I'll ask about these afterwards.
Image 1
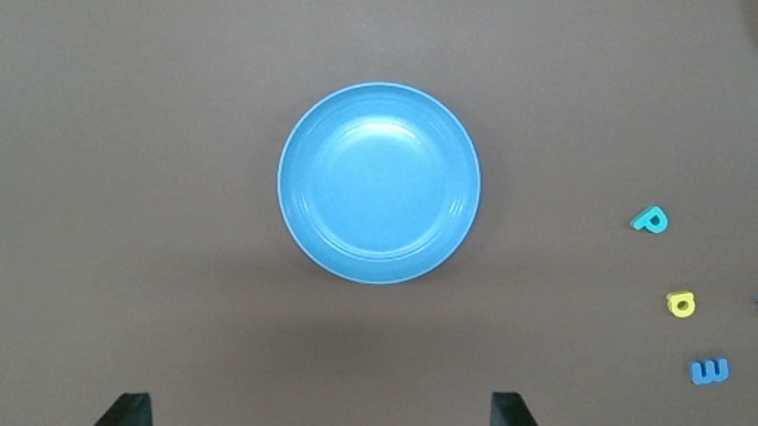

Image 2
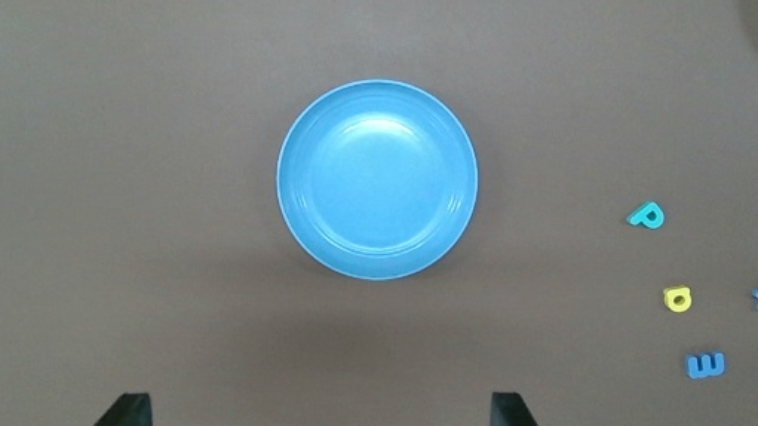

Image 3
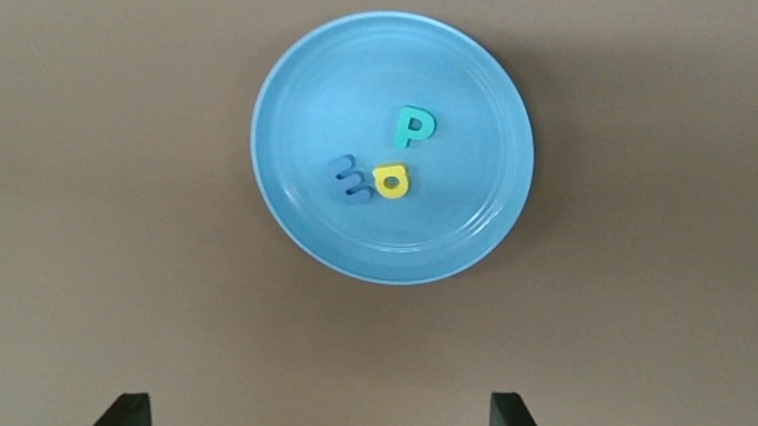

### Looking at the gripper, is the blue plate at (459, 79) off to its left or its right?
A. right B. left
A.

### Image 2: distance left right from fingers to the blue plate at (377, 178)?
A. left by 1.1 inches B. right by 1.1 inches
B.

